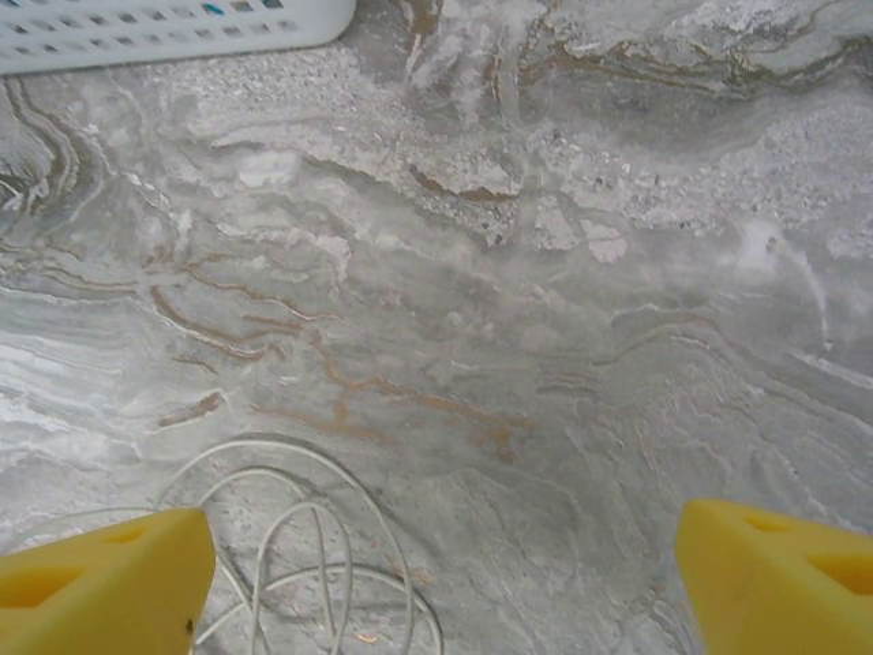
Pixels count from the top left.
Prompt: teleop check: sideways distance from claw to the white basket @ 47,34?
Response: 14.0 centimeters left

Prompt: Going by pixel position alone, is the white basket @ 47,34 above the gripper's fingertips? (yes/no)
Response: yes

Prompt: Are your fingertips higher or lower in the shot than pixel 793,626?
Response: higher

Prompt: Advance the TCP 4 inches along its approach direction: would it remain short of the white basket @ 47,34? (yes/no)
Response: yes

